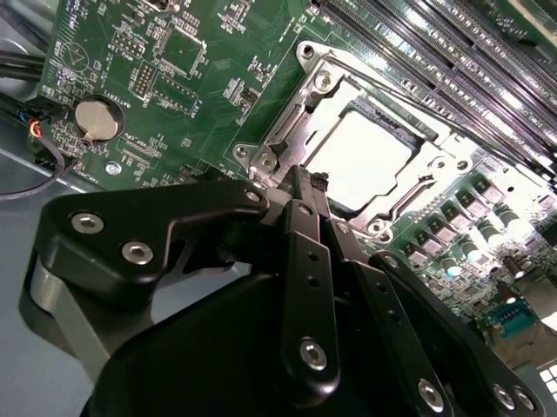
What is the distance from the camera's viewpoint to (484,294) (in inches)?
8.62

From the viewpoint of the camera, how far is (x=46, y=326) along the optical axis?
0.254 feet

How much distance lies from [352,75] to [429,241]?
10.1cm

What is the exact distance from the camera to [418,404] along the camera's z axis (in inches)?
2.41

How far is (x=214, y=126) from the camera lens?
16.6 centimetres

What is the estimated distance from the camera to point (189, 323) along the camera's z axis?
68mm

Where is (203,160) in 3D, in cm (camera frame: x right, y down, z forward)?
(-3.8, -2.4, 17.7)

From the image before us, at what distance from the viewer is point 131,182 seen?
18.7cm

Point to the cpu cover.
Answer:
[292,127]

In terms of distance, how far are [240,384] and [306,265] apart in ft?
0.12

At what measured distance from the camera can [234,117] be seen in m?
0.16

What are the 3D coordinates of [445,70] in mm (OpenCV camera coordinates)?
(71, -57, 144)

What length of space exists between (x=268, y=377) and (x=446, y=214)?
15.6 cm

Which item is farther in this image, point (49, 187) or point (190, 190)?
point (49, 187)

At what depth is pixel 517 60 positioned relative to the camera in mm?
141

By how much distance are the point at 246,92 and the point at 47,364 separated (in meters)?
0.27

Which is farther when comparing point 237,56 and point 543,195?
point 543,195

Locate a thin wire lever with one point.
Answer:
[409, 102]

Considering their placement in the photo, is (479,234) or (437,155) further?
(479,234)
